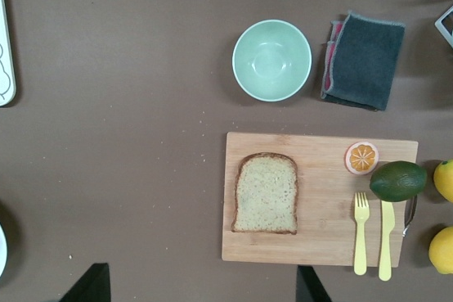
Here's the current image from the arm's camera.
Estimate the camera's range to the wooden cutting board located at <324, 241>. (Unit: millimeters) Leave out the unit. 574
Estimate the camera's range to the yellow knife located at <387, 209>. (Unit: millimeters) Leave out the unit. 554
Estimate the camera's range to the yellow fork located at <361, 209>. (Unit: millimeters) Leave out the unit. 549
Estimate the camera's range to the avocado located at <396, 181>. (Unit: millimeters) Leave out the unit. 493
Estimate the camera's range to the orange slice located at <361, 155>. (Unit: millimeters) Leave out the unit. 538
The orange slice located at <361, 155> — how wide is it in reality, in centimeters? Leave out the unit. 5.6
